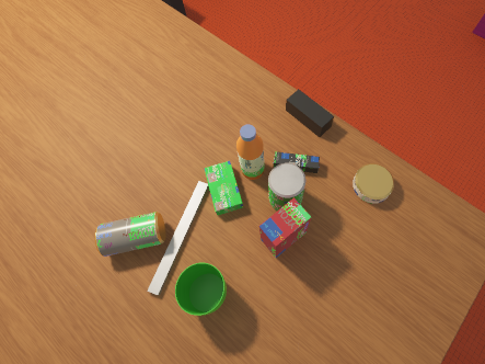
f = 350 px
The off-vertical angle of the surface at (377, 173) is 90°.
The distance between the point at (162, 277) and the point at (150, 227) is 10 centimetres.
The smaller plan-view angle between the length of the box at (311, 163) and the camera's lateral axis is 9°.
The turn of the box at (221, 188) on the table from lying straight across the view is 74°.
